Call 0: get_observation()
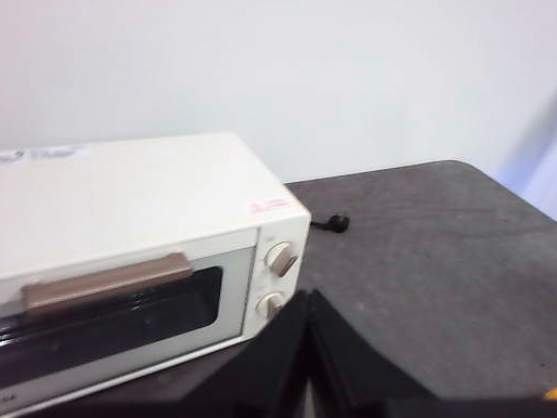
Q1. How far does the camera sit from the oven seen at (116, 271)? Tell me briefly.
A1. About 43.8 cm.

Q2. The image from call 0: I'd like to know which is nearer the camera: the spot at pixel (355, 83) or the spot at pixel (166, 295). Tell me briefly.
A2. I'd say the spot at pixel (166, 295).

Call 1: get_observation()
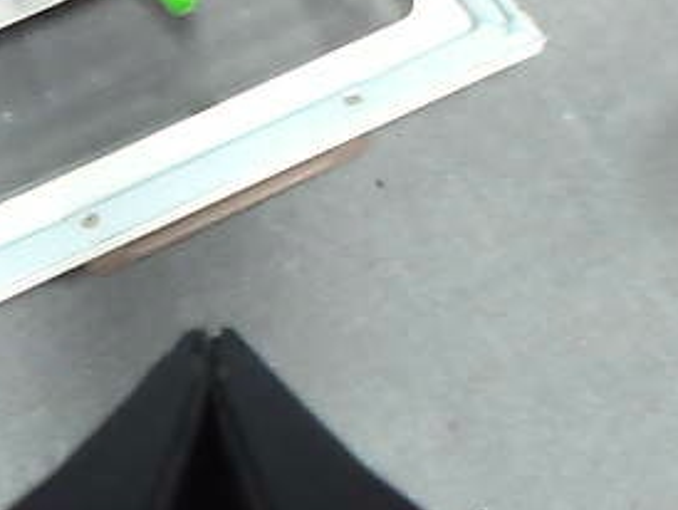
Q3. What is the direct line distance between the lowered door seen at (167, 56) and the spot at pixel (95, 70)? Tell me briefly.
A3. 3.6 cm

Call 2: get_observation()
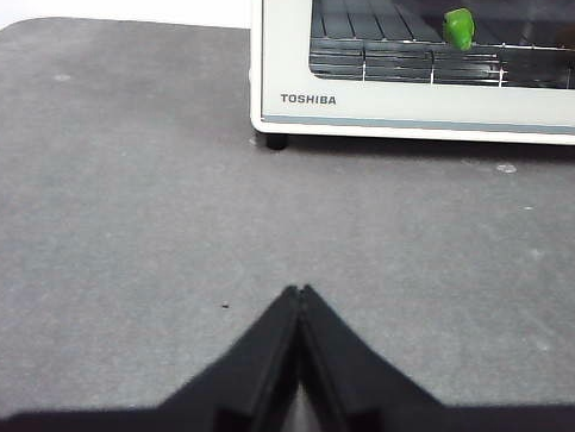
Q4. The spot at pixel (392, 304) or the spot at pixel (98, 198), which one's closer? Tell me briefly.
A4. The spot at pixel (392, 304), I think.

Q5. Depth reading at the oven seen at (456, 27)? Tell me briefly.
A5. 37.1 cm, roughly.

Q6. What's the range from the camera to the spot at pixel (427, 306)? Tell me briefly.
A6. 30.2 cm from the camera.

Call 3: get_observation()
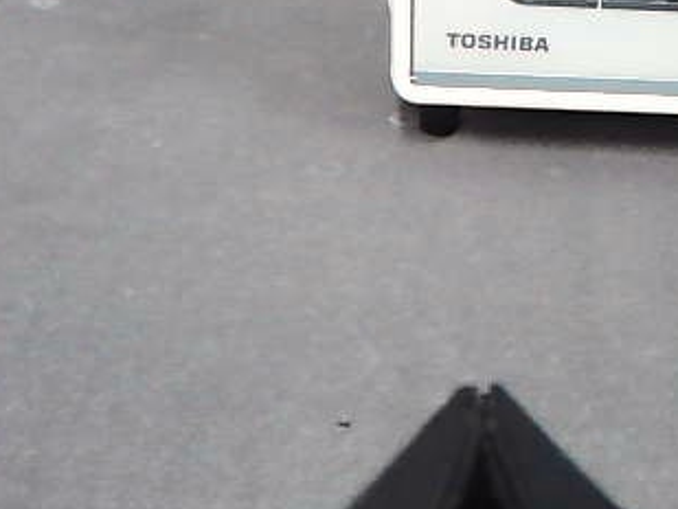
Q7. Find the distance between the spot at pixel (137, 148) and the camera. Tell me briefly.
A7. That's 44.0 cm.

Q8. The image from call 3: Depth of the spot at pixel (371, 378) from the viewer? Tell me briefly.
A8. 31.4 cm.

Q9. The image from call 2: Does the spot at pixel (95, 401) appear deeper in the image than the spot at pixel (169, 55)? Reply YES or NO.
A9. NO.

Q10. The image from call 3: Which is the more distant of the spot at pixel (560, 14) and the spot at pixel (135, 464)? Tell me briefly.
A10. The more distant is the spot at pixel (560, 14).

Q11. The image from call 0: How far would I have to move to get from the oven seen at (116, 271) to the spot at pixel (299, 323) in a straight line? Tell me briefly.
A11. Approximately 36.1 cm.

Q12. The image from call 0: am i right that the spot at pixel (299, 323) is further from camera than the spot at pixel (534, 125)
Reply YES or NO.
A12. NO.

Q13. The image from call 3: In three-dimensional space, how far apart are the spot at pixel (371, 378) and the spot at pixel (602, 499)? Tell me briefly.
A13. The distance is about 21.8 cm.

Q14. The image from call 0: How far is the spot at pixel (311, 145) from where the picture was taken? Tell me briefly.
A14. It's roughly 97.8 cm from the lens.

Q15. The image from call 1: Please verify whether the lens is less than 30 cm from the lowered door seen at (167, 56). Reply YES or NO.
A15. NO.

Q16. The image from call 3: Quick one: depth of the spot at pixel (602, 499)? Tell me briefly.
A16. 9.7 cm or so.

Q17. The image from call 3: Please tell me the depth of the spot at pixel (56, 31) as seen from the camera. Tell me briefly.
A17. Roughly 54.5 cm from the viewpoint.

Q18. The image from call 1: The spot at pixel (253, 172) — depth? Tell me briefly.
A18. It's roughly 45.6 cm from the lens.

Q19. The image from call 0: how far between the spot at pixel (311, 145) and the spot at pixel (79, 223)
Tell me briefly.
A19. approx 58.7 cm

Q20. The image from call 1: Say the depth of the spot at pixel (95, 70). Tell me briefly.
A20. Somewhere near 53.5 cm.

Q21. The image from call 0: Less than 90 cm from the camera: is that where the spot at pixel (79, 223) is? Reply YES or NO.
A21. YES.

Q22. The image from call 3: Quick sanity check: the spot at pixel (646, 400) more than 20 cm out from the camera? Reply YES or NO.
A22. YES.

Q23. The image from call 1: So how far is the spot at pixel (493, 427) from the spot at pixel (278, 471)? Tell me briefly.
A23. Approximately 37.9 cm.

